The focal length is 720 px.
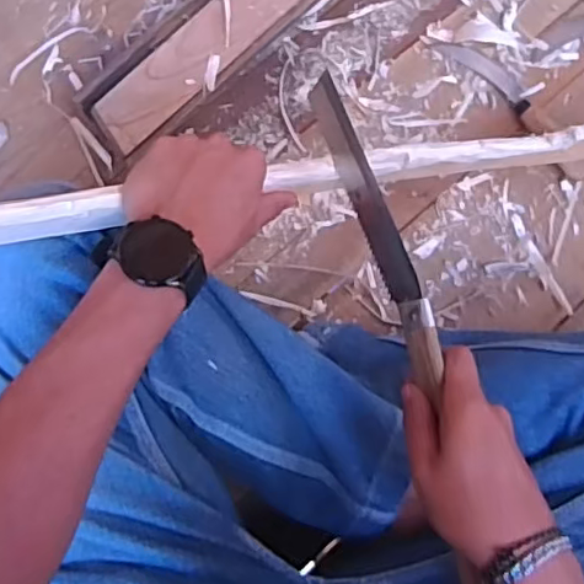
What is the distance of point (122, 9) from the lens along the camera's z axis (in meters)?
0.739

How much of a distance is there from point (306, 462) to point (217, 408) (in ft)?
0.278

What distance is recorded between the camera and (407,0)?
0.759 m

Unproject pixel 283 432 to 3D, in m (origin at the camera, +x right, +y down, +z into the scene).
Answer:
(-0.007, 0.101, 0.544)

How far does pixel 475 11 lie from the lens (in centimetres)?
76.0

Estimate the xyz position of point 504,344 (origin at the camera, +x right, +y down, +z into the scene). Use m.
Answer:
(0.166, 0.039, 0.579)

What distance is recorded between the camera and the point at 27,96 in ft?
2.371

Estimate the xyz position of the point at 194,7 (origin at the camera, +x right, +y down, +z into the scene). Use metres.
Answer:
(-0.098, -0.287, 0.691)

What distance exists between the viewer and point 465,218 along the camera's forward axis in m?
0.742

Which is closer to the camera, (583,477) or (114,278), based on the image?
(114,278)

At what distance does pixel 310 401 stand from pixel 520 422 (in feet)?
0.508

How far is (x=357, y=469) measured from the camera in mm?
548

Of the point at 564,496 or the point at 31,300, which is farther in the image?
the point at 564,496

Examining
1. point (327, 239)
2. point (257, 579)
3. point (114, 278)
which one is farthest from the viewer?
point (327, 239)

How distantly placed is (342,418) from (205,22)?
406mm

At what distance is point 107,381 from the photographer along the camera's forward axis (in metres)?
0.401

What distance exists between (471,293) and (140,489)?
38.9 centimetres

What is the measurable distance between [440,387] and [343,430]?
0.108 metres

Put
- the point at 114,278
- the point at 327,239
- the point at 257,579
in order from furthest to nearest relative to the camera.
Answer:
the point at 327,239, the point at 257,579, the point at 114,278

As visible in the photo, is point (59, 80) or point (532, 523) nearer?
point (532, 523)

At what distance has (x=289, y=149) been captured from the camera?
73.3 centimetres

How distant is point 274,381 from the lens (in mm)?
541

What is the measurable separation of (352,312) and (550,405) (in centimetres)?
22.6
